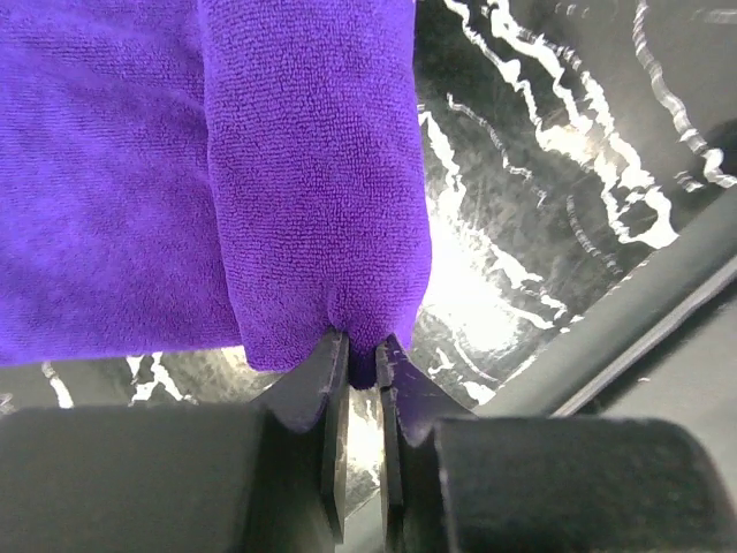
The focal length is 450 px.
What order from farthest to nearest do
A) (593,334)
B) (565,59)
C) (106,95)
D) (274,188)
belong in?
(593,334)
(565,59)
(106,95)
(274,188)

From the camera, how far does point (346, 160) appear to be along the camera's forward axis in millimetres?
127

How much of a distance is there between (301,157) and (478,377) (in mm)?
126

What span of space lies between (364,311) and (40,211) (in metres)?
0.130

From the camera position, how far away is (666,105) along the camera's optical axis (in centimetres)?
18.6

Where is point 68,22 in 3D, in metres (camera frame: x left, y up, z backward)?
(0.105, 0.090, -0.155)

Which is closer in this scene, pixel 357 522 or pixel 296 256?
pixel 296 256

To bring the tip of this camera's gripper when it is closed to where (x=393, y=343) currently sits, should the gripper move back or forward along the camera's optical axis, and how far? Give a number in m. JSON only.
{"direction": "back", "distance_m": 0.025}

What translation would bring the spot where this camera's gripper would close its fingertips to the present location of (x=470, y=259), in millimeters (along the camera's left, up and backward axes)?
(-44, 28, -41)

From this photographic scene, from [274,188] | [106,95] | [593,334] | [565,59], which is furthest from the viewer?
[593,334]

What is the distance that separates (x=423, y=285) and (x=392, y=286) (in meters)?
0.014

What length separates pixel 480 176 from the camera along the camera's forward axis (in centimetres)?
18.4

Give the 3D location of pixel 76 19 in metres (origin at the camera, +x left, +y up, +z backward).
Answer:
(0.102, 0.091, -0.155)

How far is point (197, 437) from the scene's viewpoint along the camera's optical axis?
0.036 metres

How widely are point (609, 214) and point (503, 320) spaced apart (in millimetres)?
64

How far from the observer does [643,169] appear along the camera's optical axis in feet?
0.622

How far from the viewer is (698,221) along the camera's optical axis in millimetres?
196

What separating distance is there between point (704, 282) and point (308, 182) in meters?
0.188

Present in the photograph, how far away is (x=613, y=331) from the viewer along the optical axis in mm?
202

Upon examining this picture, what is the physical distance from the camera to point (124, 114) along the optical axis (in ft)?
0.524

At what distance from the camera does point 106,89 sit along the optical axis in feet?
0.520

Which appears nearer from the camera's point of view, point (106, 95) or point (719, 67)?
point (106, 95)

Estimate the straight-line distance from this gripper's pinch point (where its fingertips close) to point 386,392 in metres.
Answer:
0.054

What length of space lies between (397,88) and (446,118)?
0.176ft

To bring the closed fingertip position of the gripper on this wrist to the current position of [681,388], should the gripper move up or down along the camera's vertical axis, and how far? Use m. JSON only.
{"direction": "down", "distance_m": 0.031}

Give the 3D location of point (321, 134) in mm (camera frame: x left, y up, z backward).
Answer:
(14, 41, -126)
